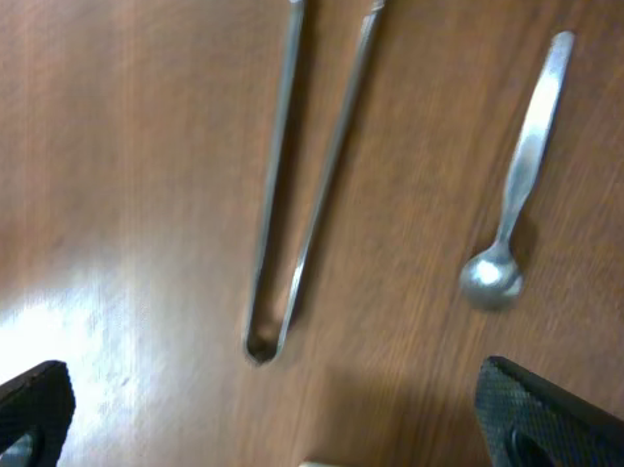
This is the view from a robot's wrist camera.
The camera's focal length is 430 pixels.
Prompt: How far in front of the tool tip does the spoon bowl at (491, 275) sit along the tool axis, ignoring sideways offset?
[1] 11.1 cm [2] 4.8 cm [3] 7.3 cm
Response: [1] 11.1 cm

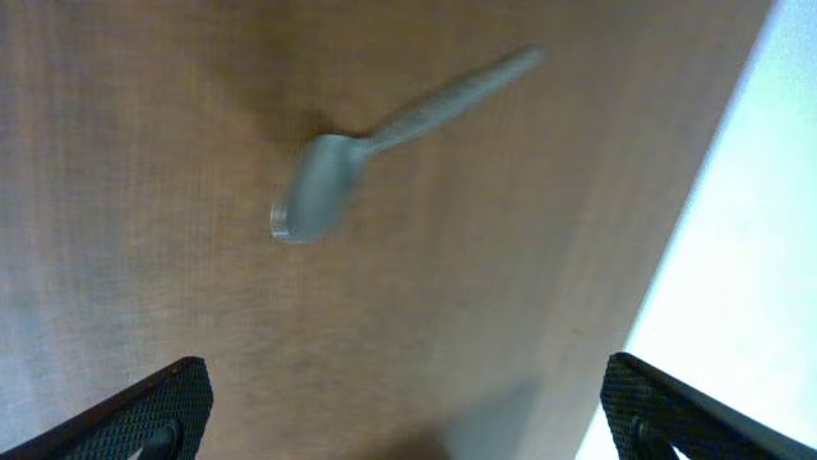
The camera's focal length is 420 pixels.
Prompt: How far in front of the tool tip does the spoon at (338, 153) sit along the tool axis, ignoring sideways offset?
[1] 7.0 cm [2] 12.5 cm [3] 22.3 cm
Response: [1] 7.0 cm

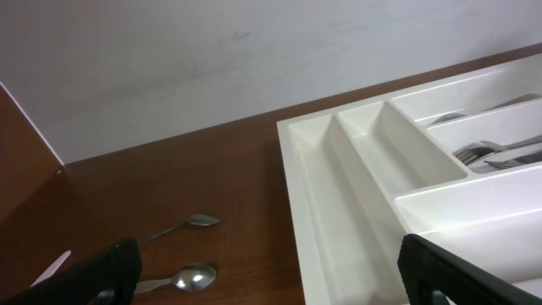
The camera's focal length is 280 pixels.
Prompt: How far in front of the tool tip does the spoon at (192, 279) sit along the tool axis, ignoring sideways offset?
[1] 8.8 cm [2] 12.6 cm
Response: [2] 12.6 cm

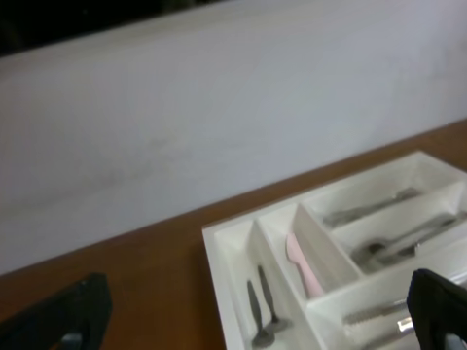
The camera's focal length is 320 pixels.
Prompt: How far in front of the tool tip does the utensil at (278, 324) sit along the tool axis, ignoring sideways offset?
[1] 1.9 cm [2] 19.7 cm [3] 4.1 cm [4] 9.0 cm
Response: [2] 19.7 cm

